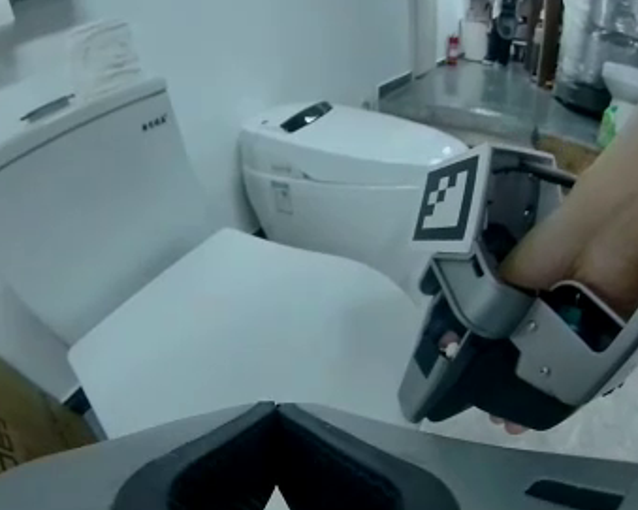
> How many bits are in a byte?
Eight bits
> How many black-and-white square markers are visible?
There is one black-and-white square marker.
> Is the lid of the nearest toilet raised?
No, it's closed.
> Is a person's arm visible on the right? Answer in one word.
Yes
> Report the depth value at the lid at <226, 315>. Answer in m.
0.377 metres
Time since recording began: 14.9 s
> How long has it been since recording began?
It has been 14.9 s since recording began.
